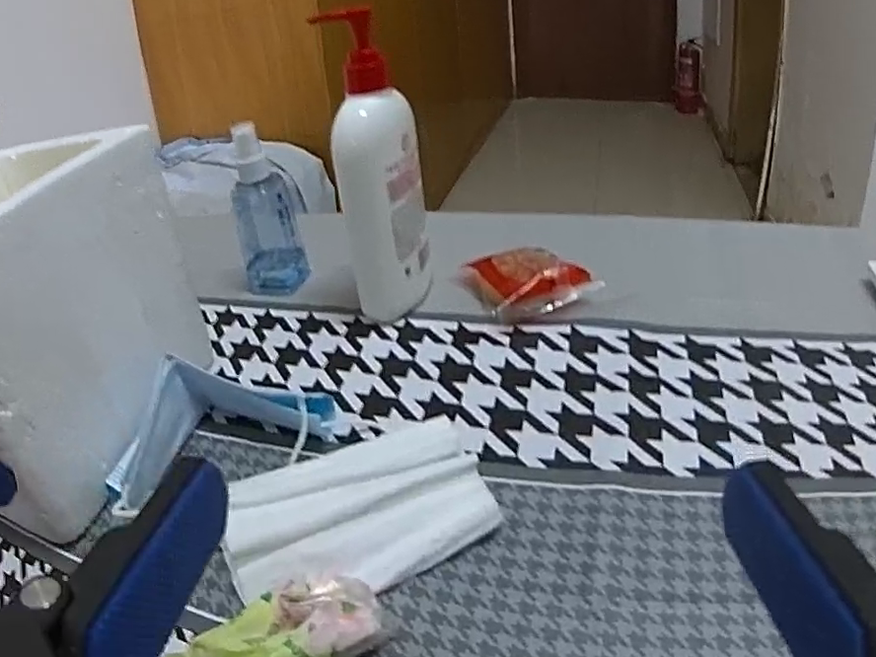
Input: Sanity check: how long is the red snack packet at x=519, y=283 really? Reply in plain English.
Output: A ruler laid along the red snack packet at x=519, y=283 would read about 8 centimetres.
Input: Which one is more distant from the lens: the white foam box or the small blue spray bottle? Reply in plain English.
Output: As for the white foam box and the small blue spray bottle, the farther away is the small blue spray bottle.
